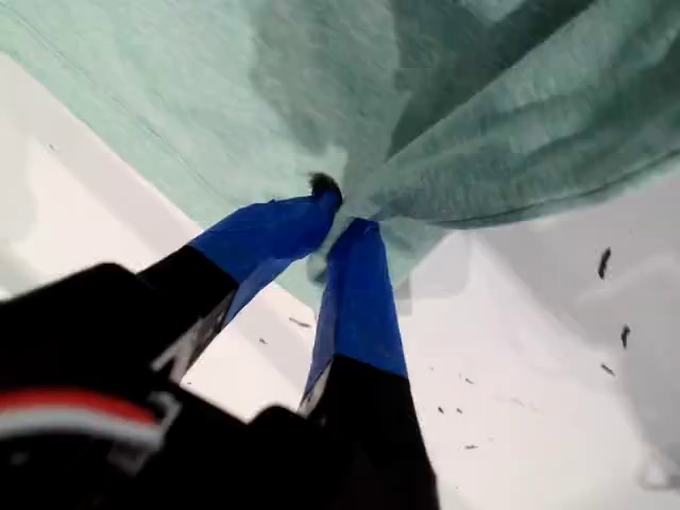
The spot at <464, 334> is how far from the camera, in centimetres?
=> 21.3
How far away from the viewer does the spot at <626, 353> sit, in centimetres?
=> 18.7
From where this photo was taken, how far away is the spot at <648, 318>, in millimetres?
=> 174
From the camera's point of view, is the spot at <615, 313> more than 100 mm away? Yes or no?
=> Yes
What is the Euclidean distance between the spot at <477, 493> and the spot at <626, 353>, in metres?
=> 0.132
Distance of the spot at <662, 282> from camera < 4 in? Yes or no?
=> No
